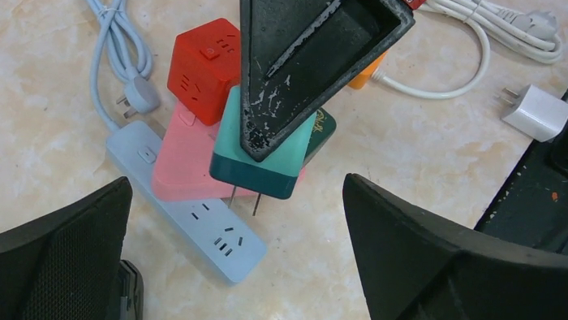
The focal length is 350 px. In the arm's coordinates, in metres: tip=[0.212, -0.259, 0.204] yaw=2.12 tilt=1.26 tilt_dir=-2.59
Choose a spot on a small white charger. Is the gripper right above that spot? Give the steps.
Small white charger: at (538, 113)
Spot straight below the gripper: (239, 190)
Offset right in the picture ≈ 0.289 m
Offset up in the picture ≈ 0.113 m
Picture right, in the arm's axes = (cos(yaw), sin(yaw)) = (cos(2.12), sin(2.12)) = (-0.522, 0.853)
Picture up, in the arm's axes = (-sin(yaw), cos(yaw)) = (-0.853, -0.522)
Move = offset right * picture right + offset up * picture up = 0.289 * (-0.522, 0.853) + 0.113 * (-0.853, -0.522) = (-0.247, 0.188) m
Goal = tip + move = (0.212, -0.259) + (-0.247, 0.188) = (-0.035, -0.071) m
Length of the move = sqrt((-0.247)^2 + 0.188^2) = 0.310 m
Lined up (within 0.02 m)? 0.310 >= 0.02, so no
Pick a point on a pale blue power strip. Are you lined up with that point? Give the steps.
Pale blue power strip: at (227, 243)
Spot straight below the gripper: (239, 190)
Offset right in the picture ≈ -0.012 m
Offset up in the picture ≈ -0.009 m
Picture right, in the arm's axes = (cos(yaw), sin(yaw)) = (cos(2.12), sin(2.12)) = (-0.522, 0.853)
Picture up, in the arm's axes = (-sin(yaw), cos(yaw)) = (-0.853, -0.522)
Move = offset right * picture right + offset up * picture up = -0.012 * (-0.522, 0.853) + (-0.009) * (-0.853, -0.522) = (0.014, -0.006) m
Goal = tip + move = (0.212, -0.259) + (0.014, -0.006) = (0.226, -0.265) m
Length of the move = sqrt(0.014^2 + (-0.006)^2) = 0.015 m
Lined up (within 0.02 m)? 0.015 < 0.02, so yes
